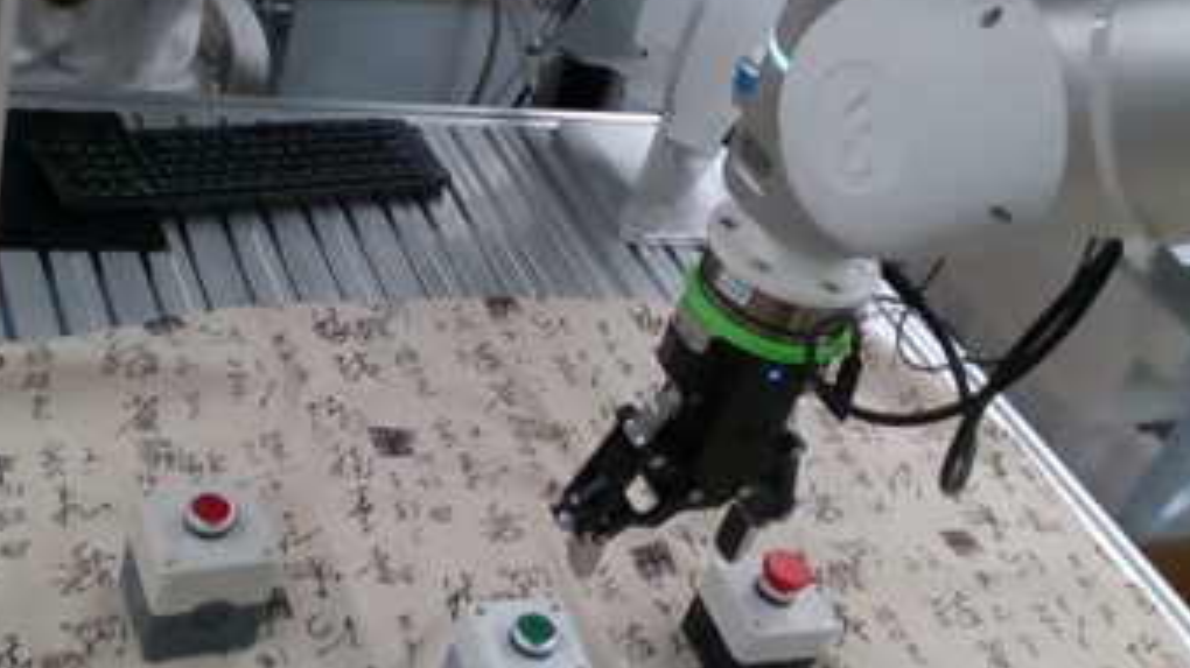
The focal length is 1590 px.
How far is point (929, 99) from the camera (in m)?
0.53
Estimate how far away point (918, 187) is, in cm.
53.6
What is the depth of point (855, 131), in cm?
55.1
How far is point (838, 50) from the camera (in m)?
0.55
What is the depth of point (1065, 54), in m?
0.49
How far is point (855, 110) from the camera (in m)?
0.55
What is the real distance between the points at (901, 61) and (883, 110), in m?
0.02
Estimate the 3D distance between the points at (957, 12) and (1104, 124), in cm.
6.8
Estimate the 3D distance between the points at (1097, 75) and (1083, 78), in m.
0.005
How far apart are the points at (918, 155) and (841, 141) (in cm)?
3.3
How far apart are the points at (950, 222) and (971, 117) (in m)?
0.04
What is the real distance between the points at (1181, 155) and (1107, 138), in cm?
2.4
